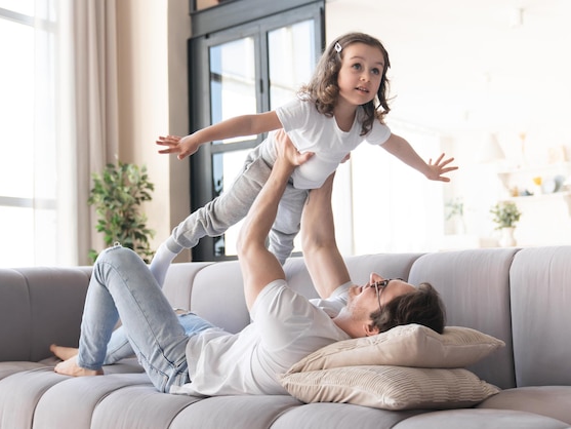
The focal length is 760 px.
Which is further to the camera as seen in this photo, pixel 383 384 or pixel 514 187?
pixel 514 187

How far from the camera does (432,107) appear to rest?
8.90 meters

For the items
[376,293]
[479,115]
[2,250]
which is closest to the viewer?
[376,293]

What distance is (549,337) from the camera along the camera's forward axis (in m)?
1.96

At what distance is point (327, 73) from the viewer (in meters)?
2.26

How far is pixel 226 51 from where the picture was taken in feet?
18.8

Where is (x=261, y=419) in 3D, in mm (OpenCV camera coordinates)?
(-53, 460, 1700)

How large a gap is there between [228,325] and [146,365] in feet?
1.88

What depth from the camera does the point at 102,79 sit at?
5776mm

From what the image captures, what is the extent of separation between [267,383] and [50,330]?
1.29 metres

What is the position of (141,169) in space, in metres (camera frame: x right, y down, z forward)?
(-1.02, -0.32, 5.40)

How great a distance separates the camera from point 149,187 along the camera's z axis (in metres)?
5.52

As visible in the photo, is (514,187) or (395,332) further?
(514,187)

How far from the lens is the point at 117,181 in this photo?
546 cm

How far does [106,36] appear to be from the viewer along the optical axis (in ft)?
19.3

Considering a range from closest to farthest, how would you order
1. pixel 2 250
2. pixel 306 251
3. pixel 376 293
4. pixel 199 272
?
pixel 376 293 < pixel 306 251 < pixel 199 272 < pixel 2 250

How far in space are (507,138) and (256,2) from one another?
517 centimetres

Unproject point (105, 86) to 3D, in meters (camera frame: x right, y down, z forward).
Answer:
(-1.40, -0.99, 5.85)

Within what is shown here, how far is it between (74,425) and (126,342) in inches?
21.0

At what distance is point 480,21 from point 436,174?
3.88m

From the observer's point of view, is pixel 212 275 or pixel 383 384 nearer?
pixel 383 384

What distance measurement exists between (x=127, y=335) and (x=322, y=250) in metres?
0.65

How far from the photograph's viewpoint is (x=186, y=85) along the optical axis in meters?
5.87
